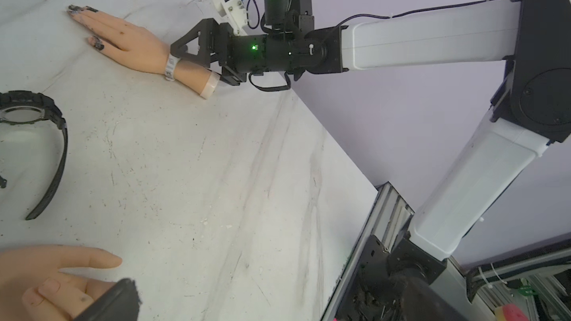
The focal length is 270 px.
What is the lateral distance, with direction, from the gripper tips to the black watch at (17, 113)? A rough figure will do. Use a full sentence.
Measured left/right from the fingertips, the black watch at (17, 113) sits 300 mm to the left.
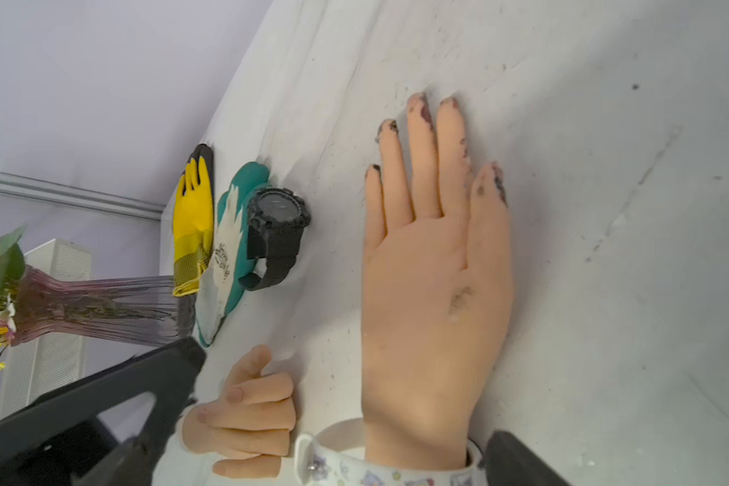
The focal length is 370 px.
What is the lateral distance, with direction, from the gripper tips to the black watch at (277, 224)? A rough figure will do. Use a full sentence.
Measured left/right from the fingertips, the black watch at (277, 224) sits 32 mm to the left.
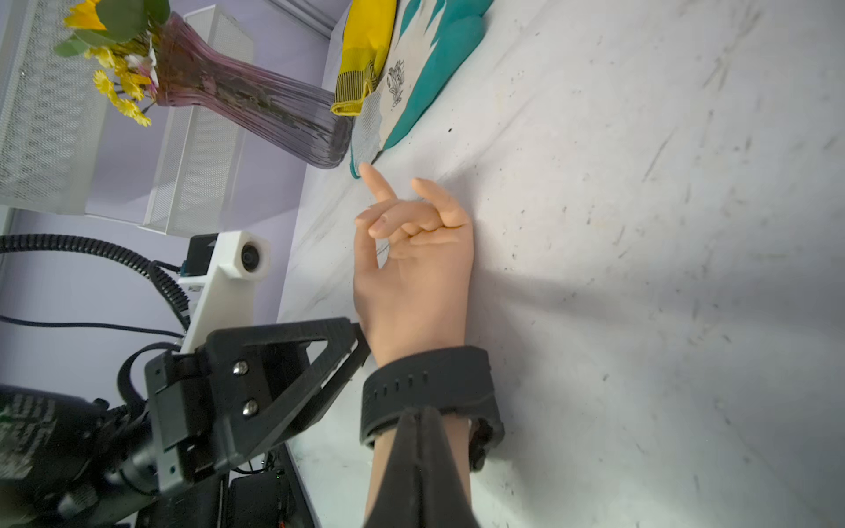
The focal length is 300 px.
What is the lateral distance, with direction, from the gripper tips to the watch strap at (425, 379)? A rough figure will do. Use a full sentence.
Measured left/right from the fingertips, the watch strap at (425, 379) sits 3 mm to the right.
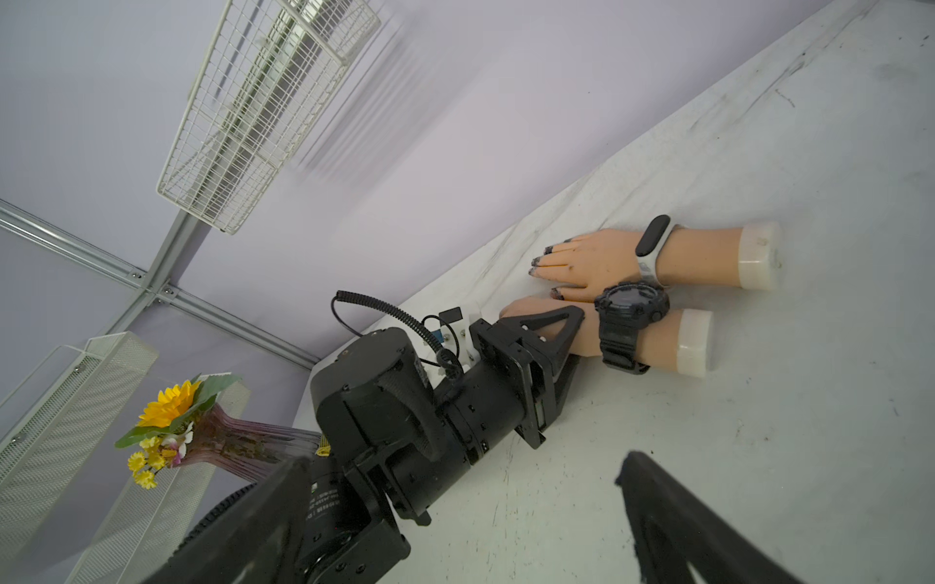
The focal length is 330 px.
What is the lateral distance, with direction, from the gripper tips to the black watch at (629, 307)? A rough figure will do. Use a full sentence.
Measured left/right from the fingertips, the black watch at (629, 307) sits 129 mm to the right.
